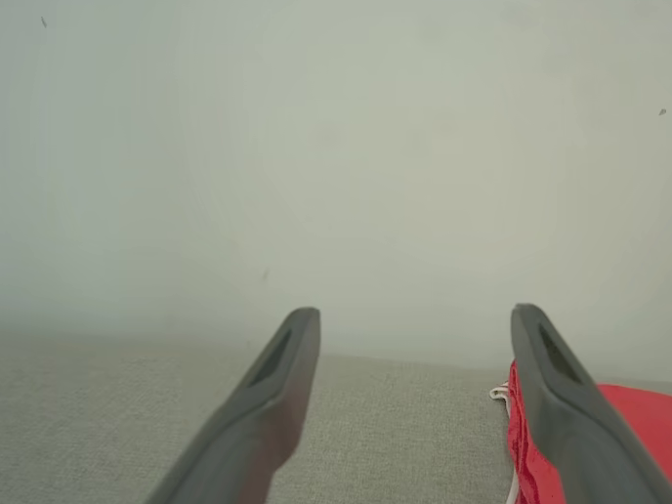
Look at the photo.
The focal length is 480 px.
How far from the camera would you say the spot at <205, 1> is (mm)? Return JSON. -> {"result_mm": 463}
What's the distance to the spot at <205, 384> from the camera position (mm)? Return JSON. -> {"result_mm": 363}
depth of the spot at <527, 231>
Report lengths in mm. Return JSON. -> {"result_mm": 450}
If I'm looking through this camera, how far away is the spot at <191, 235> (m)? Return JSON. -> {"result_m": 0.545}
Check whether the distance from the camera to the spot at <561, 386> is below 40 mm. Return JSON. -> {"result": false}
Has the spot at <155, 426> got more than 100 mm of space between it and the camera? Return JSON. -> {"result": true}
